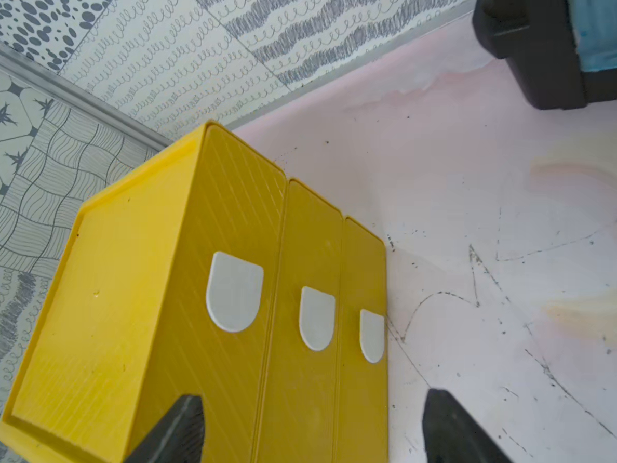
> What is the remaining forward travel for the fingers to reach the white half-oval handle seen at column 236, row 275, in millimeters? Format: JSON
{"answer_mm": 99}
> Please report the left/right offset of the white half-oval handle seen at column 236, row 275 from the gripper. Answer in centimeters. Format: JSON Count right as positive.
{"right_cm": -4.3}
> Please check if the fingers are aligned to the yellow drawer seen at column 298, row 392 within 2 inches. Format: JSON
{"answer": false}
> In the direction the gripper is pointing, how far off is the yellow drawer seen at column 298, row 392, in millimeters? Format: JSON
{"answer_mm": 88}
